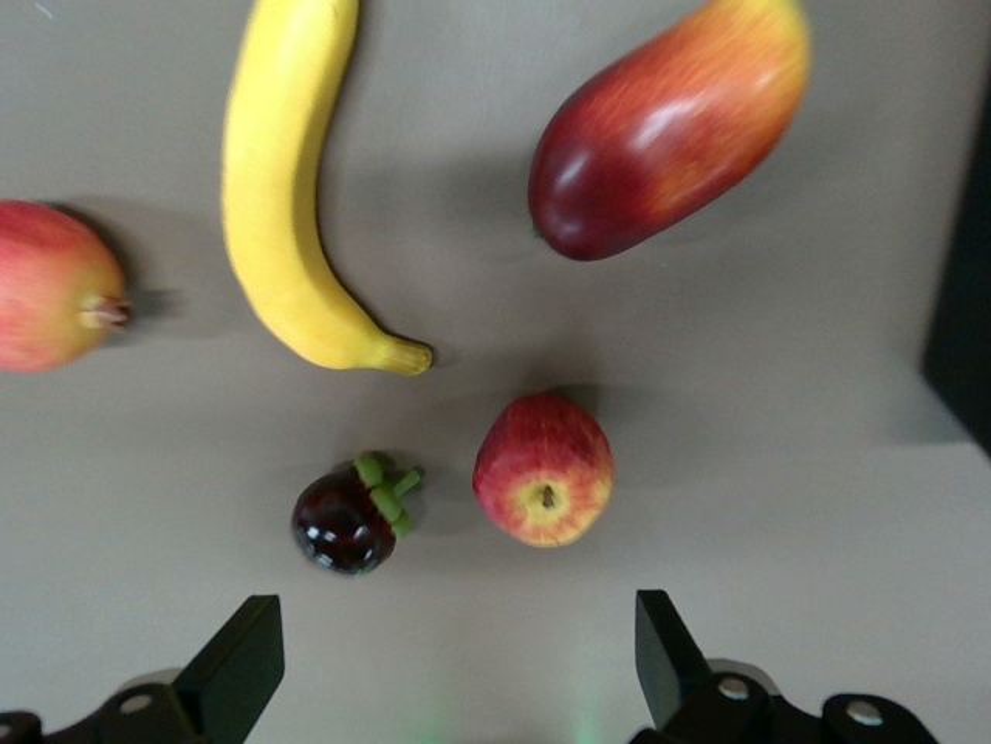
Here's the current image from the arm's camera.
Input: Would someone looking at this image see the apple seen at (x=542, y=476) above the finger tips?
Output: yes
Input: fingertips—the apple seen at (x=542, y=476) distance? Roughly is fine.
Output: 13 cm
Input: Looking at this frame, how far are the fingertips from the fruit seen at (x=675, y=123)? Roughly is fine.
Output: 18 cm
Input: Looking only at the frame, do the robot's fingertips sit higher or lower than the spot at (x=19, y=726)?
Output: higher
